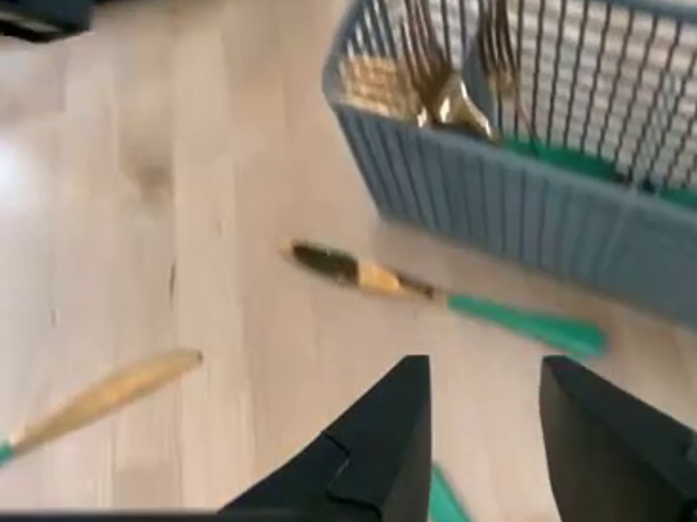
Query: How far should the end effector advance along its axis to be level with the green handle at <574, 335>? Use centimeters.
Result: 25.5 centimeters from the fingertips.
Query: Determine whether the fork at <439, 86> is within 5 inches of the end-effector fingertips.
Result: no
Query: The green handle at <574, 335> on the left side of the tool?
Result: no
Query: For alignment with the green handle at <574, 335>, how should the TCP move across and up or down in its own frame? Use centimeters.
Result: Move 8.2 centimeters right and 11.0 centimeters down.
